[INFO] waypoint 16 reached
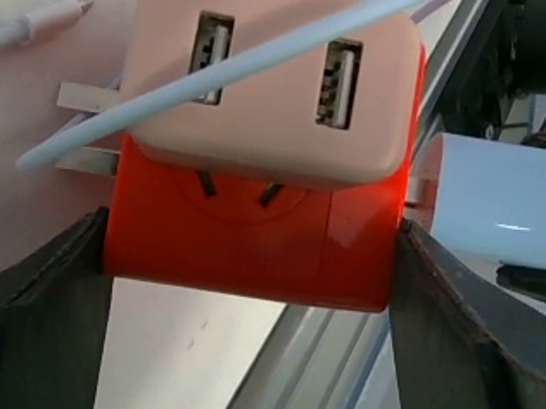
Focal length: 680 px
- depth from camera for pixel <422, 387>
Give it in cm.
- 11.5 cm
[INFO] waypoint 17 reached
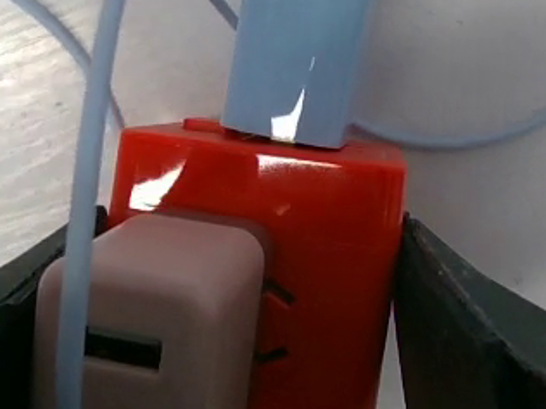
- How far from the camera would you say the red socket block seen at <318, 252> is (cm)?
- 12.7 cm
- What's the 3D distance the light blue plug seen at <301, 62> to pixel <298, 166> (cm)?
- 2.4 cm
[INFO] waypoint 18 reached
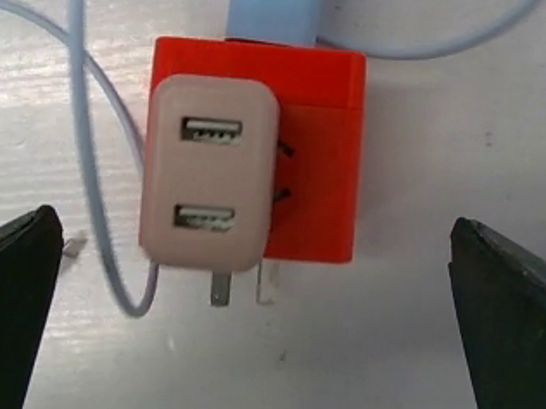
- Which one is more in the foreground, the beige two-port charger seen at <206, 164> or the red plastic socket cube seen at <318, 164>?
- the beige two-port charger
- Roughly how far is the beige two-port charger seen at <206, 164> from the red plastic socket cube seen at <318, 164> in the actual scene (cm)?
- 5.0 cm
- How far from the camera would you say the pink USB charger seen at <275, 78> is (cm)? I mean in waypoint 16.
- 10.8 cm
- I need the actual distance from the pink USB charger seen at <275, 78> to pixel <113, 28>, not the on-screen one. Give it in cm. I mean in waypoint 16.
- 8.2 cm
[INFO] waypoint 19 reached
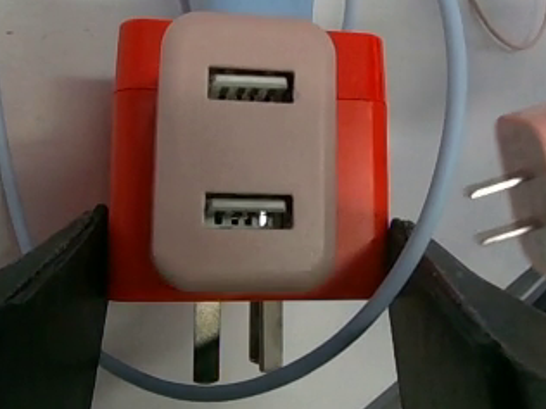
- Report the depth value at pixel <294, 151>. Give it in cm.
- 12.2 cm
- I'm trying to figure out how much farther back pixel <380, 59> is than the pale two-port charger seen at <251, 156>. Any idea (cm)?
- 2.8 cm
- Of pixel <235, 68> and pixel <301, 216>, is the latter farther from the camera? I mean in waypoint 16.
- yes
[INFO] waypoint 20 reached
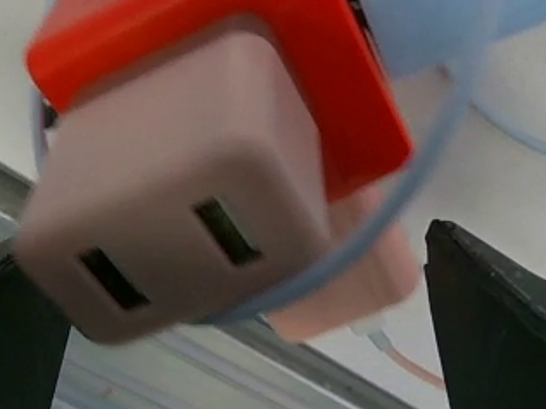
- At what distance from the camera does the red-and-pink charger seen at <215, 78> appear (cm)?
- 9.9 cm
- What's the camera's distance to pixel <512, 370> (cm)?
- 9.5 cm
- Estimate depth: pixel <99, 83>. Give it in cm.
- 11.9 cm
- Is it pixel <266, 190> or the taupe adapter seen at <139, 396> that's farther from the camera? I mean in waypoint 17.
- pixel <266, 190>
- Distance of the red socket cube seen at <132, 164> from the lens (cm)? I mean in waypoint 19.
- 13.7 cm
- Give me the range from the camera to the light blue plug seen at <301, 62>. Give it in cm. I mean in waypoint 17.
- 13.6 cm
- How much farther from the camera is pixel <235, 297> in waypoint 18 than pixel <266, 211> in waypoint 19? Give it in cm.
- 12.2 cm
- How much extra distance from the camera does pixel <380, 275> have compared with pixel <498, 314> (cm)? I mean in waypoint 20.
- 6.7 cm
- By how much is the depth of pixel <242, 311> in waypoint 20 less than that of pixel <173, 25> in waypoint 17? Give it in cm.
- 8.2 cm
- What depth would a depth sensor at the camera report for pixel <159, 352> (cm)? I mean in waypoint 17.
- 9.7 cm
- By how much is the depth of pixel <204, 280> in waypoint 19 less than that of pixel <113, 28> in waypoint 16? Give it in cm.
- 5.2 cm
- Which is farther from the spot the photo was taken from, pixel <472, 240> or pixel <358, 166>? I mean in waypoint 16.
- pixel <472, 240>
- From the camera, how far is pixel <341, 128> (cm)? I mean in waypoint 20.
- 13.3 cm
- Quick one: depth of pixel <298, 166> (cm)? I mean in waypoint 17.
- 12.6 cm
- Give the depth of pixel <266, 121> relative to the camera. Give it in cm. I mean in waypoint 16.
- 10.9 cm
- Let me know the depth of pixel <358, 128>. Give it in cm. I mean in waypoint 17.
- 19.3 cm
